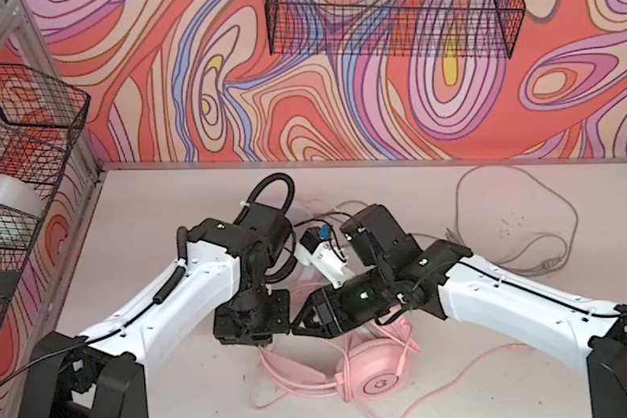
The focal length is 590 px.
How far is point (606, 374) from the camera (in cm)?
48.9
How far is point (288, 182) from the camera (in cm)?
81.6
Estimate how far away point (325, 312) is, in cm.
74.5
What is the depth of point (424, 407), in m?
0.906
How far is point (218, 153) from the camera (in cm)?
124.8
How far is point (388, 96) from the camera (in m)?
1.171
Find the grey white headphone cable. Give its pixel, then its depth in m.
(576, 227), 1.141 m
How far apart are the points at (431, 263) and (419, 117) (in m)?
0.608
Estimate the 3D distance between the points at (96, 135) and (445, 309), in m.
0.888
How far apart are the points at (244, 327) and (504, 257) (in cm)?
53.9
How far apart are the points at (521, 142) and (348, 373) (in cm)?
70.2
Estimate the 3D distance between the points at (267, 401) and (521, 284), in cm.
48.0
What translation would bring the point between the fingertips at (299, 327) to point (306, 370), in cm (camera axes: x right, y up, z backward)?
1.3, -5.2, 3.8
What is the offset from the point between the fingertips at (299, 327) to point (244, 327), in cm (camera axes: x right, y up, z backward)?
-6.6, 1.1, 6.7
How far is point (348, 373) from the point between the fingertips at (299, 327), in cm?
10.5
